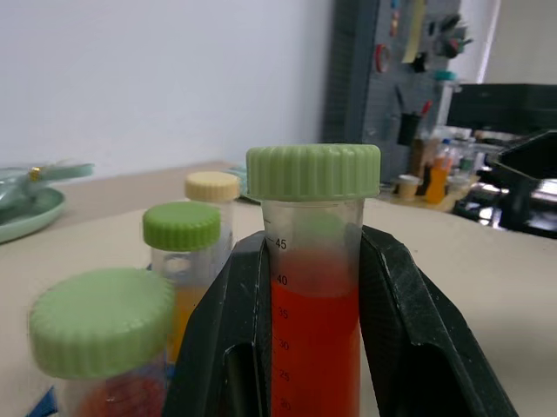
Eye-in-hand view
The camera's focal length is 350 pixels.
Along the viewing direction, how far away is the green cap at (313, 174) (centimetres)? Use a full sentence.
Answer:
The green cap at (313, 174) is at a depth of 7.3 cm.
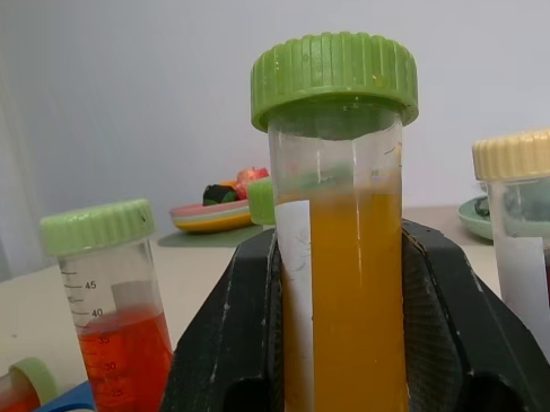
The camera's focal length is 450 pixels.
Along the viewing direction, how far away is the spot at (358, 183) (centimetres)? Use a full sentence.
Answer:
The spot at (358, 183) is at a depth of 7.7 cm.
